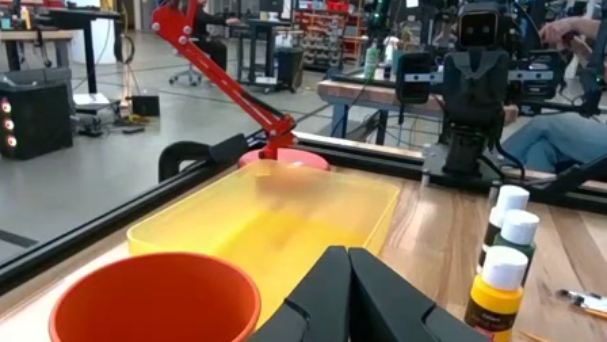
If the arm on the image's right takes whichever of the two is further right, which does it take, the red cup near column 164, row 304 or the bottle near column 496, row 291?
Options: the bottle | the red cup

the bottle

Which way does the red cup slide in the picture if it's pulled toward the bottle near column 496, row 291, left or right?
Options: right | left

right

